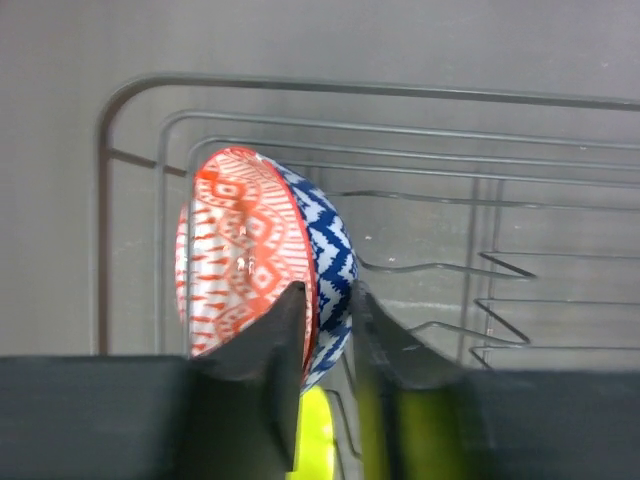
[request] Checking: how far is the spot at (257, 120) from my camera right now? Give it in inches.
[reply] 9.4 in
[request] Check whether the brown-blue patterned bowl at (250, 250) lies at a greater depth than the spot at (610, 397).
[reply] Yes
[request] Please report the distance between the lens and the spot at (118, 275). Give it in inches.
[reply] 9.6 in
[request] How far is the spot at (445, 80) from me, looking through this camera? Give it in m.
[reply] 0.245 m
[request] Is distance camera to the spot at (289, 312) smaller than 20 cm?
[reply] Yes
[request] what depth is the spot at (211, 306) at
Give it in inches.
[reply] 7.9 in
